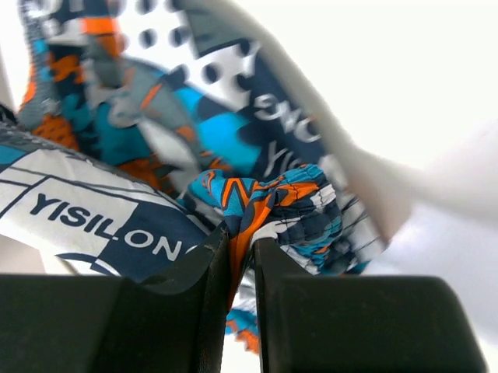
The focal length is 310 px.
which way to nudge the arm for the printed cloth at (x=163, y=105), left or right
left
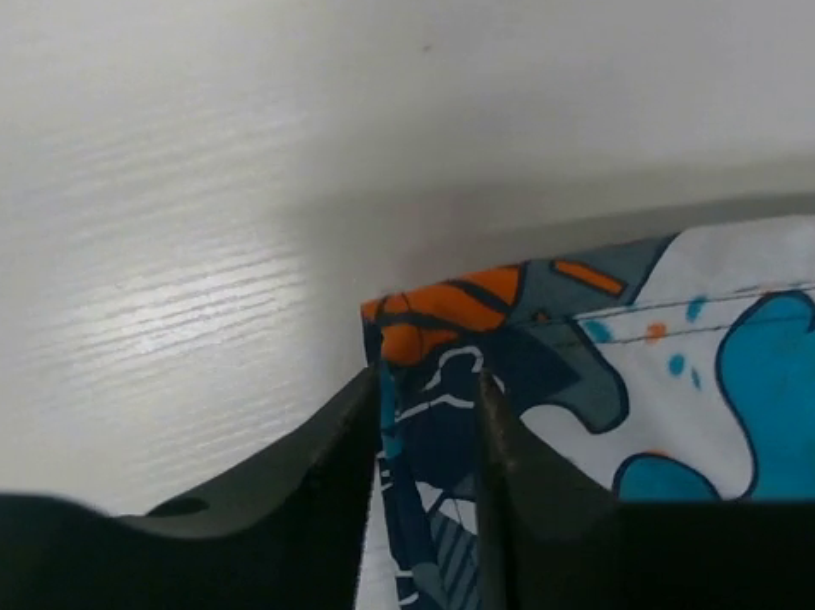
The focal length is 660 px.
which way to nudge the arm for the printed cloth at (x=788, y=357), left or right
right
